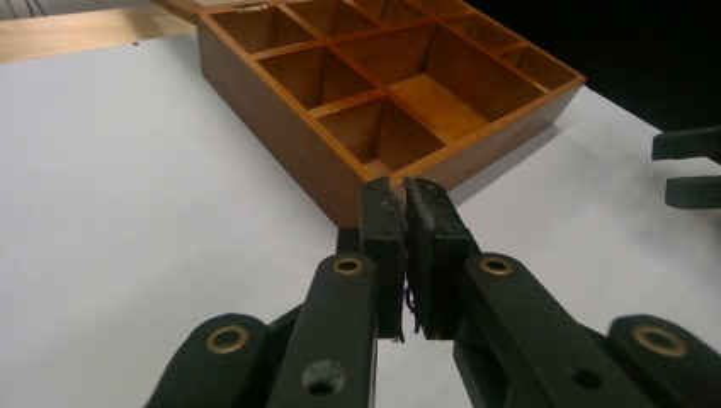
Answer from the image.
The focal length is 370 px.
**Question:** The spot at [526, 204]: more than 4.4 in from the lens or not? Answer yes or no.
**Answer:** yes

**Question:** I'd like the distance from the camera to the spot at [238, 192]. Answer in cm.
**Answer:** 23.0

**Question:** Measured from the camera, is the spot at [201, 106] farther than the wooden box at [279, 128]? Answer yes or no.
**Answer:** yes

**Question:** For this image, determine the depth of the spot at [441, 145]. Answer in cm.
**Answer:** 21.9

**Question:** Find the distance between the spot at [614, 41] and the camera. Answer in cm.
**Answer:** 79.2

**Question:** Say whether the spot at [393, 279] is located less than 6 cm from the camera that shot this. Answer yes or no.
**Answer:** no

